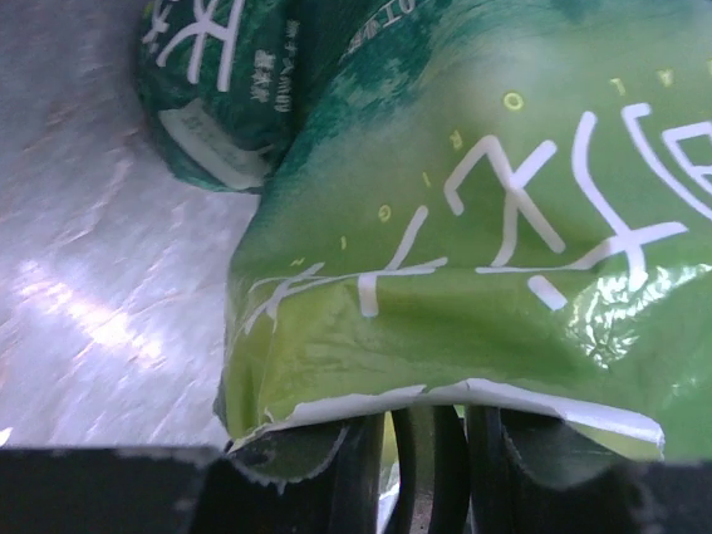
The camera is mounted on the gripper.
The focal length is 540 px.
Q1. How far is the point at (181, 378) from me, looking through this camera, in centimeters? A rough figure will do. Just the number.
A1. 28

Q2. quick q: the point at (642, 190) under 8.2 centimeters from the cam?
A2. no

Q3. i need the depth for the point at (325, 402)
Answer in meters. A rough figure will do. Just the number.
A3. 0.09

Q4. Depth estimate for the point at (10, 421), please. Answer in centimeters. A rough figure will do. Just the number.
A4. 20

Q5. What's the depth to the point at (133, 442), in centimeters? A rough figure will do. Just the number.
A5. 26

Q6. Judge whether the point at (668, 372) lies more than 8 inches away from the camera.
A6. no

